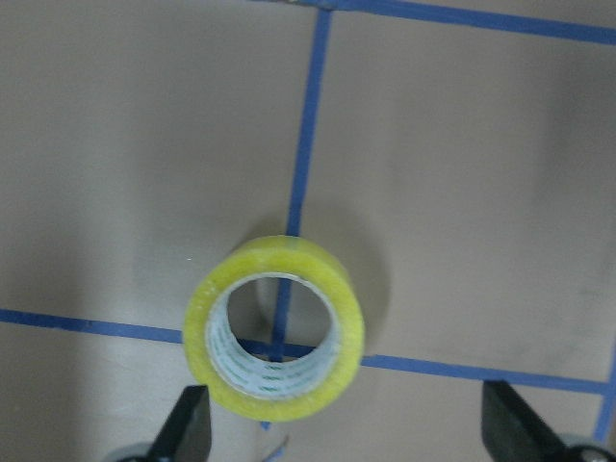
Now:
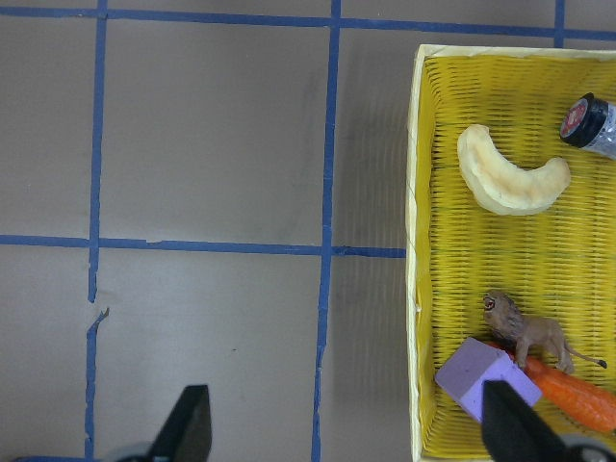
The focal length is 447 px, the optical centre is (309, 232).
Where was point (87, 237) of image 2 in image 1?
[267, 341]
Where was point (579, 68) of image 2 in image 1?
out of view
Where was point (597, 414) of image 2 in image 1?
out of view
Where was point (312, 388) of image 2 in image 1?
out of view
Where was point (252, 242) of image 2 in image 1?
[506, 368]
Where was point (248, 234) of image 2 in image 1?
[502, 357]
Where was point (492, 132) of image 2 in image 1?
out of view
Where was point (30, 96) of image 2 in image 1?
[196, 128]
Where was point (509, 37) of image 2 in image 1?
out of view
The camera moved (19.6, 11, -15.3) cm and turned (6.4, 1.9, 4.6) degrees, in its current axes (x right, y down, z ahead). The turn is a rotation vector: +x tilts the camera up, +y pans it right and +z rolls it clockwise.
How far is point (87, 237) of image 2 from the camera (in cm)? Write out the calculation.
Same point in image 1: (267, 341)
Lens distortion: small
Corrected for the turn = (267, 341) rotated by (-6.4, -1.9, -4.6) degrees = (262, 400)
Disparity in x = 262 - 87 = 175 px
Pixels from centre = 262 - 309 = -47 px
Depth = (focal length × move right - pixels from centre × move ahead) / disparity = (447 × 19.6 - (-47) × (-15.3)) / 175 = (8761.2 - 719.1) / 175 = 8042.1 / 175 = 46.0 cm
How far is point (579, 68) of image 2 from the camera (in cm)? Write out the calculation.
Same point in image 1: out of view, so can't triangulate
Depth by eye ≈ 39.3 cm
